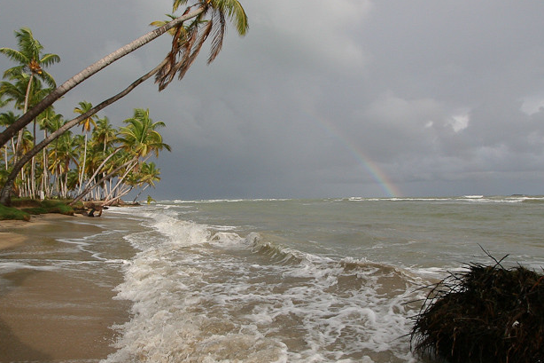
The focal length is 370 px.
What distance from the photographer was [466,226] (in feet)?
62.7

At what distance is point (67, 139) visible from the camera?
50091 mm

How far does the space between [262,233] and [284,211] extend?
2505cm

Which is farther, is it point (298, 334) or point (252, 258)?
point (252, 258)

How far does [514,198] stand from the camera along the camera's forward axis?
227 ft

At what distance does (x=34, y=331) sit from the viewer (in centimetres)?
488

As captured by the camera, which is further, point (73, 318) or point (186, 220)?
point (186, 220)

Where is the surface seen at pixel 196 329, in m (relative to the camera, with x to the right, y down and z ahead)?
(-1.10, 2.15, 5.20)

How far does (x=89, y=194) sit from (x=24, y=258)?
1479 inches

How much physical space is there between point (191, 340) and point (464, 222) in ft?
67.1

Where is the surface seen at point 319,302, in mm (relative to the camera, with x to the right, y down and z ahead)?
(862, 2246, 6784)

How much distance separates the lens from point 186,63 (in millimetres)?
16913

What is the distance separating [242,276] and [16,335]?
4.95 meters

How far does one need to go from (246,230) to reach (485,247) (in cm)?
1131

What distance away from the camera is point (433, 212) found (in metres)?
31.2

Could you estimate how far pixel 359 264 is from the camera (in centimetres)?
862

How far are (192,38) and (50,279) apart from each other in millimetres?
12389

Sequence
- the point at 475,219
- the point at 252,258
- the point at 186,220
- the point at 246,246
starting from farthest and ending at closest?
1. the point at 186,220
2. the point at 475,219
3. the point at 246,246
4. the point at 252,258

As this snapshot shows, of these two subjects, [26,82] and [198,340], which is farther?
[26,82]

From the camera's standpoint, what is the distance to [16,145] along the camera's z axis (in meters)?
37.2

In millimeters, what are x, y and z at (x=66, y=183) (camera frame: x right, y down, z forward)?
(-32241, 464, 57513)

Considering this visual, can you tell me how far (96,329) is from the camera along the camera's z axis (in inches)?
205

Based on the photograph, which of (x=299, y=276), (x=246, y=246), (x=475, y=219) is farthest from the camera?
(x=475, y=219)
